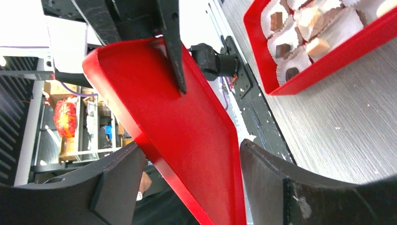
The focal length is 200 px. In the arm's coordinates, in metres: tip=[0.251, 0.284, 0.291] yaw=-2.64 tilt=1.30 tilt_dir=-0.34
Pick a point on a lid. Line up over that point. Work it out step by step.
Lid: at (154, 94)
Going straight down, the gripper lands at: (191, 139)
Offset right in the image ≈ -0.038 m
Offset up in the image ≈ 0.035 m
Image right, in the arm's axes = (cos(yaw), sin(yaw)) = (cos(-2.64), sin(-2.64)) = (-0.877, -0.481)
Image up, in the arm's axes = (-sin(yaw), cos(yaw)) = (0.481, -0.877)
Move = offset right * image right + offset up * image up = -0.038 * (-0.877, -0.481) + 0.035 * (0.481, -0.877) = (0.050, -0.012) m
Target = tip + move = (0.251, 0.284) + (0.050, -0.012) = (0.301, 0.272) m
Distance to move = sqrt(0.050^2 + (-0.012)^2) = 0.051 m
Already lined up (within 0.02 m)? 0.051 >= 0.02, so no
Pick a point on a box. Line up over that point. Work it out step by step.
Box: at (327, 60)
Going straight down, the gripper lands at: (191, 139)
Offset right in the image ≈ -0.059 m (measured parallel to the ground, though from here the point appears right of the landing spot)
Offset up in the image ≈ 0.085 m
Image right, in the arm's axes = (cos(yaw), sin(yaw)) = (cos(-2.64), sin(-2.64)) = (-0.877, -0.481)
Image up, in the arm's axes = (-sin(yaw), cos(yaw)) = (0.481, -0.877)
Move = offset right * image right + offset up * image up = -0.059 * (-0.877, -0.481) + 0.085 * (0.481, -0.877) = (0.093, -0.046) m
Target = tip + move = (0.251, 0.284) + (0.093, -0.046) = (0.344, 0.238) m
Distance to move = sqrt(0.093^2 + (-0.046)^2) = 0.104 m
Already lined up (within 0.02 m)? 0.104 >= 0.02, so no
